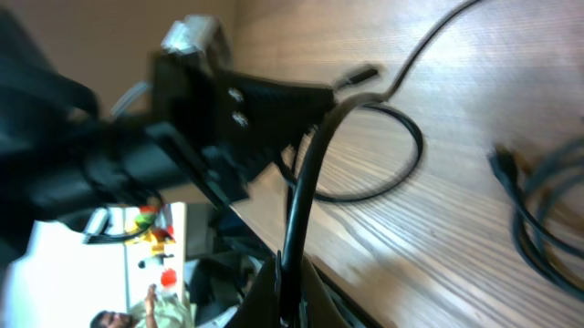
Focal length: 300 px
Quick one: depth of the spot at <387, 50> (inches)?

That's 15.2 in.

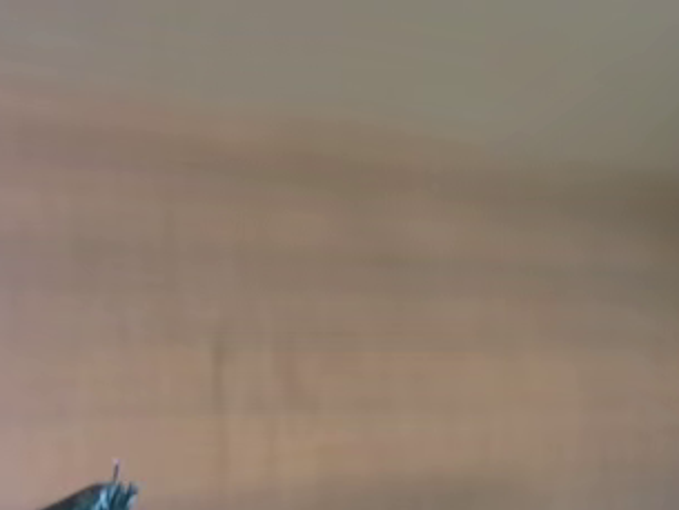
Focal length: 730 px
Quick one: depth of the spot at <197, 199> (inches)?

That's 19.4 in.

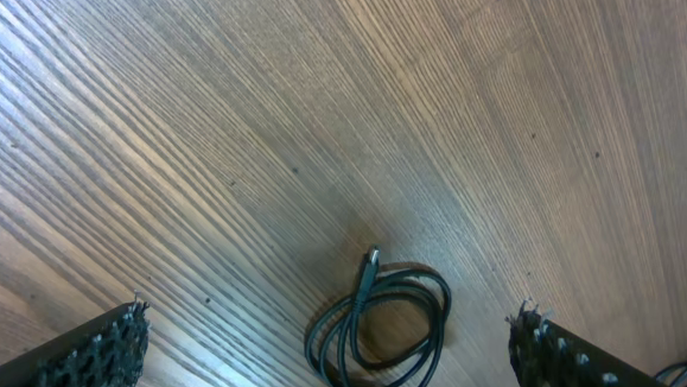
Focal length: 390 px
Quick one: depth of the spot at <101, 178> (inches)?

That's 8.5 in.

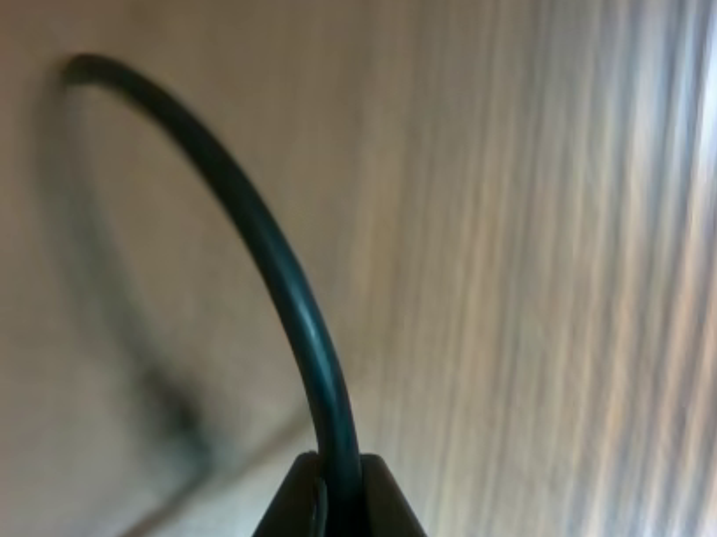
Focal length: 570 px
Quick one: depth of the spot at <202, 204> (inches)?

That's 7.3 in.

